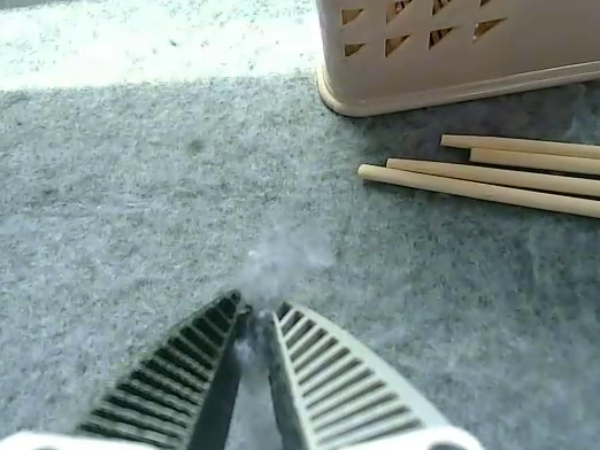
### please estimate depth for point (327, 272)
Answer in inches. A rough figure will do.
roughly 7 in

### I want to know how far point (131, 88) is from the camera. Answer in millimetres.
roughly 247 mm

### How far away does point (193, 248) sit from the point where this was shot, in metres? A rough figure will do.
roughly 0.20 m

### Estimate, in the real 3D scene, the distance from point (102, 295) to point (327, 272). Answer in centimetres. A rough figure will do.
roughly 9 cm

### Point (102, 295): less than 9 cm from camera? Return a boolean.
false

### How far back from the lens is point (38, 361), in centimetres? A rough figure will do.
roughly 19 cm

